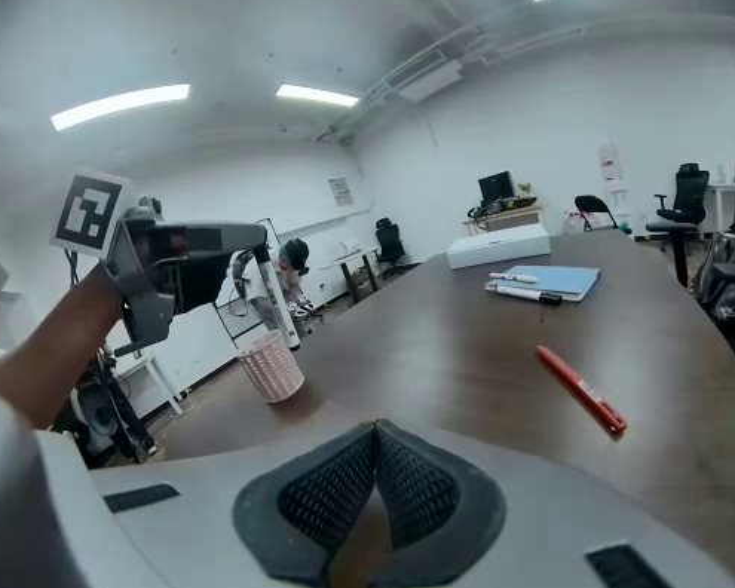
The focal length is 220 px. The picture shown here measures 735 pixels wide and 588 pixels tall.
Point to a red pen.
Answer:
(584, 391)

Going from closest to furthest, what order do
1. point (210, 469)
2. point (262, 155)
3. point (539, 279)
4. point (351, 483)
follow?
point (351, 483) → point (210, 469) → point (539, 279) → point (262, 155)

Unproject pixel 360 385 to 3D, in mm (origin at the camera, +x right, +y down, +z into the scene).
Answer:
(-12, 137, 321)

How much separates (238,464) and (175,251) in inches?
10.61

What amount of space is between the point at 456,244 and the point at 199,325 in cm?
314.0

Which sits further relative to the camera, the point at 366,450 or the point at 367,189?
the point at 367,189

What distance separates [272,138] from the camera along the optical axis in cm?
334.9

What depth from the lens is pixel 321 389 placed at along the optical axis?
34.4cm

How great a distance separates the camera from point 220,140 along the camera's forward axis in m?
2.709

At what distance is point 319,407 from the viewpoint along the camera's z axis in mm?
302

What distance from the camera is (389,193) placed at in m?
4.387

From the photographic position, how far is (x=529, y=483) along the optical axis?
0.370ft

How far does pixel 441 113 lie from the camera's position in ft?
10.093

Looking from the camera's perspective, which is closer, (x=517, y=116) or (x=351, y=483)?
(x=351, y=483)

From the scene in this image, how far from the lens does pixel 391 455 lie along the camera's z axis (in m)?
0.085

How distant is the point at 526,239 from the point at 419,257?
4010 mm

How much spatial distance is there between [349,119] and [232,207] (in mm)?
2509

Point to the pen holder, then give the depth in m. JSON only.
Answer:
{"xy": [270, 366], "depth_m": 0.337}

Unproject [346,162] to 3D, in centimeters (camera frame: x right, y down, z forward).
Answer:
(-45.8, -280.2, 444.7)
